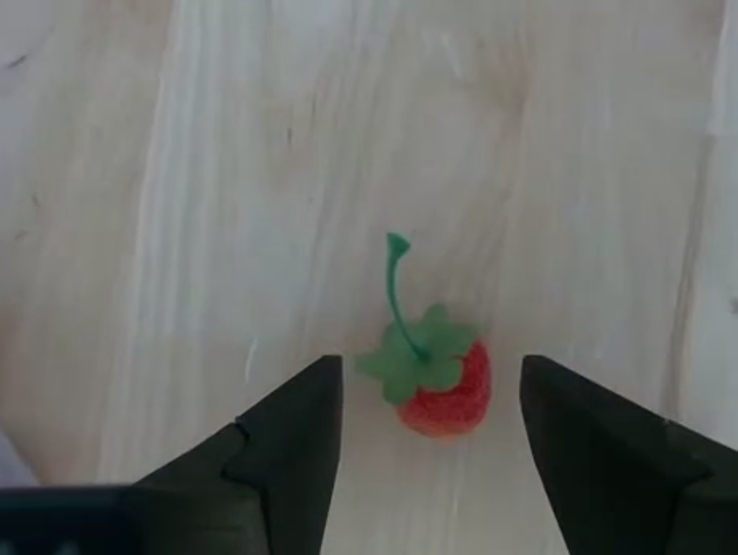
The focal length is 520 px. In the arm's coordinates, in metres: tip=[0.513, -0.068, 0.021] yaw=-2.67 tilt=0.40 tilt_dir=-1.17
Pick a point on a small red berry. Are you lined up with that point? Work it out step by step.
Small red berry: at (441, 379)
Going straight down, the gripper lands at: (432, 378)
Error right in the picture ~ 0.002 m
Error up in the picture ~ -0.001 m
Picture right, in the arm's axes = (cos(yaw), sin(yaw)) = (cos(-2.67), sin(-2.67)) = (-0.891, -0.454)
Picture up, in the arm's axes = (-sin(yaw), cos(yaw)) = (0.454, -0.891)
Move = error right * picture right + error up * picture up = 0.002 * (-0.891, -0.454) + (-0.001) * (0.454, -0.891) = (-0.002, 0.000) m
Target = tip + move = (0.513, -0.068) + (-0.002, 0.000) = (0.511, -0.068) m
Distance to move = sqrt((-0.002)**2 + 0.000**2) = 0.002 m
Lined up (within 0.02 m)? 0.002 < 0.02, so yes
